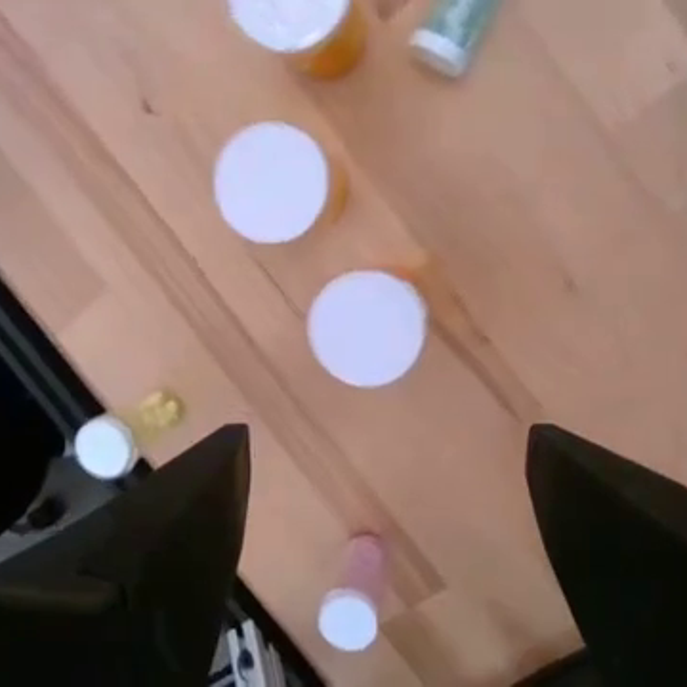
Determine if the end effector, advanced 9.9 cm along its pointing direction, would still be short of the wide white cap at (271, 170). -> Yes
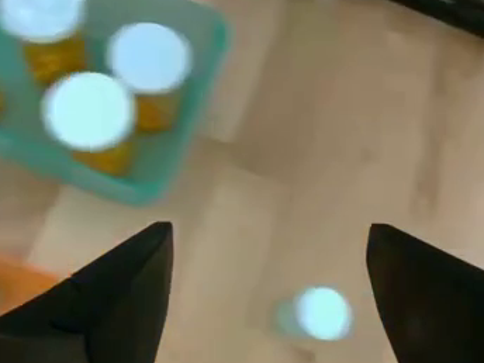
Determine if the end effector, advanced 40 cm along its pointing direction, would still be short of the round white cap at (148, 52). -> No
